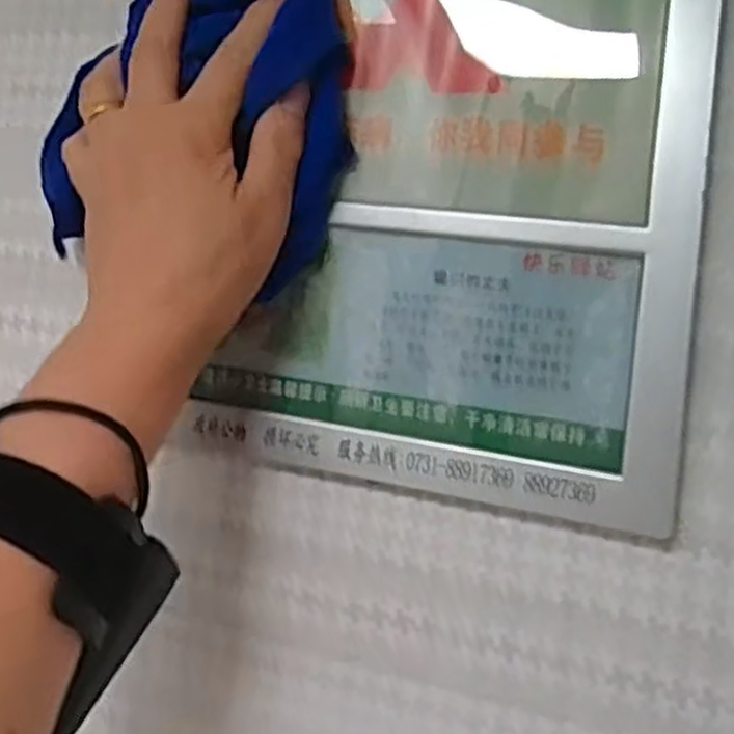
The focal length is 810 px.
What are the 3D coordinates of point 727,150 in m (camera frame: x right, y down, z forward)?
(0.129, -0.077, 0.279)

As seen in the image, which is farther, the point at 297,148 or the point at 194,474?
the point at 194,474

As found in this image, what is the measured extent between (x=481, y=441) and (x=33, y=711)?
0.160m

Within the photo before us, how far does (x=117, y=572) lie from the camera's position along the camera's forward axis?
0.256 metres

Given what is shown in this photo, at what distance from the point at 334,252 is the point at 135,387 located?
0.322 feet

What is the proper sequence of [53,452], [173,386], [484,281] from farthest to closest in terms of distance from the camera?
[484,281]
[173,386]
[53,452]

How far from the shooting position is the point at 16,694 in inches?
8.75

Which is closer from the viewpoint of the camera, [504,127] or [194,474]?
[504,127]

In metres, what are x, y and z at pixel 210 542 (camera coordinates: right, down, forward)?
(-0.065, 0.071, 0.352)

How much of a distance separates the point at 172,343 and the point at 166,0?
0.454 ft

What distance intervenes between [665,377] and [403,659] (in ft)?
0.482

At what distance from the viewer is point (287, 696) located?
1.128ft

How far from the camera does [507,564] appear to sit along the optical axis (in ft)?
1.028

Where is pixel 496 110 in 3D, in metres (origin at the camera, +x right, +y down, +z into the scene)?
(0.049, -0.097, 0.295)

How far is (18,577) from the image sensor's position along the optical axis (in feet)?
0.748

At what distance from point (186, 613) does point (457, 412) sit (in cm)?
14.7

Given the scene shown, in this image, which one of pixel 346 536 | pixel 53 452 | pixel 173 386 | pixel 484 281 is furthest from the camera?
pixel 346 536

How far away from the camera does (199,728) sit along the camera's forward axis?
358mm

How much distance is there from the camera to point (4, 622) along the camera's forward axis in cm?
22.3

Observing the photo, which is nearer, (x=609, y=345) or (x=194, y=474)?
(x=609, y=345)

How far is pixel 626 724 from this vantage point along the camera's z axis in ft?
1.003

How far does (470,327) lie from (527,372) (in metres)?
0.026

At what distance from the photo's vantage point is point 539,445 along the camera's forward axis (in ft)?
0.974
